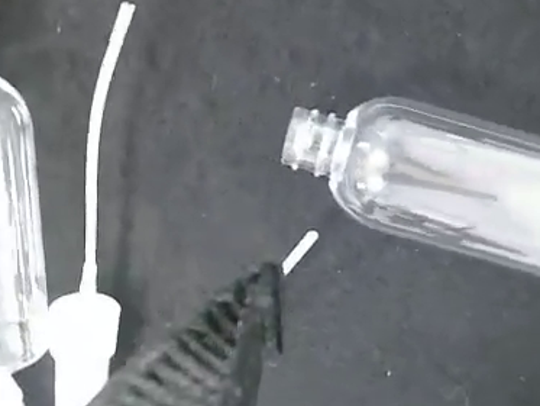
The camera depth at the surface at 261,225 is 0.229 m.
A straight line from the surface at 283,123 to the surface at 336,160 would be 0.031 m long.
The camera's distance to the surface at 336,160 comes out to 0.195 m.
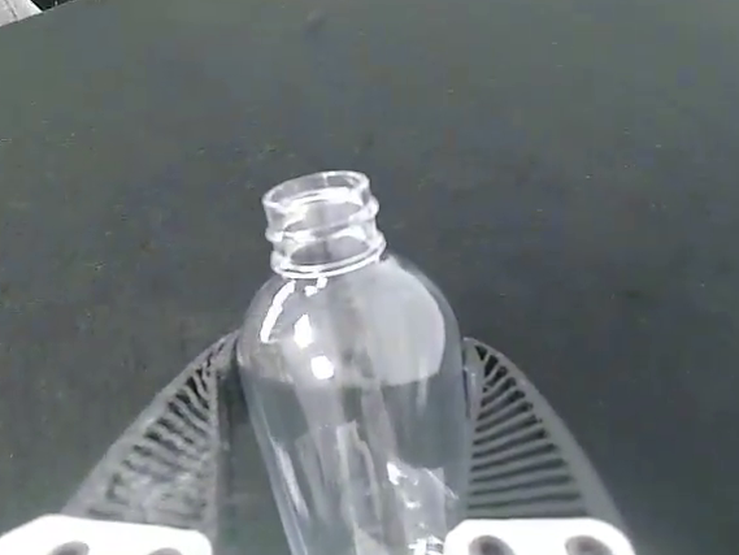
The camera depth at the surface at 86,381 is 0.255 m.
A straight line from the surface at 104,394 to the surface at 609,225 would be 0.233 m long.
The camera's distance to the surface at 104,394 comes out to 0.252 m.
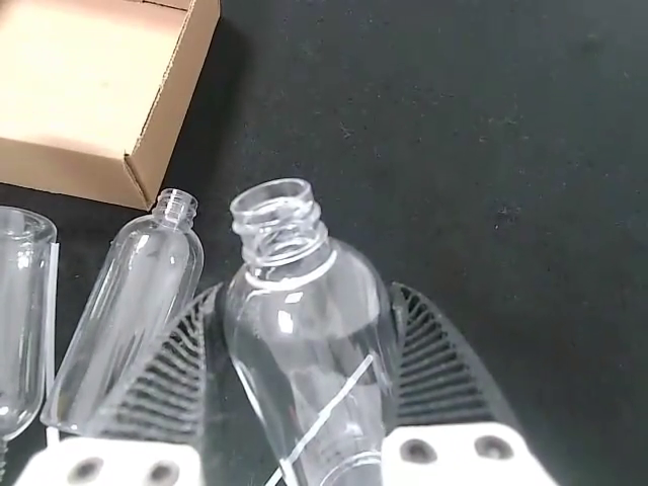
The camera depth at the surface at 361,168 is 0.266 m.
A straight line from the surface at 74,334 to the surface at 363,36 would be 0.246 m long.
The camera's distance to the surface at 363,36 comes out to 0.306 m.
